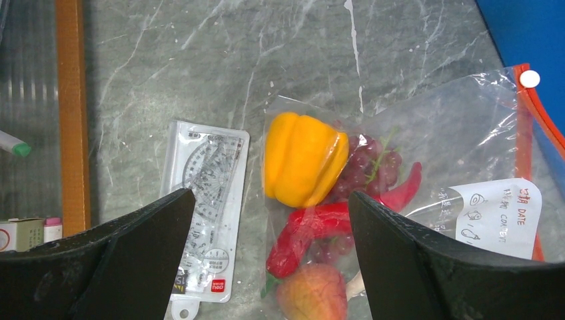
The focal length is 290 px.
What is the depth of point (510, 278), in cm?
4.6
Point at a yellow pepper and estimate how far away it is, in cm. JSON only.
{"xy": [306, 148], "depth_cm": 23.4}
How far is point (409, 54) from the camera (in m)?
0.34
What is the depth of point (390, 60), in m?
0.33
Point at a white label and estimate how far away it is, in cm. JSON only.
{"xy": [499, 216], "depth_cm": 21.6}
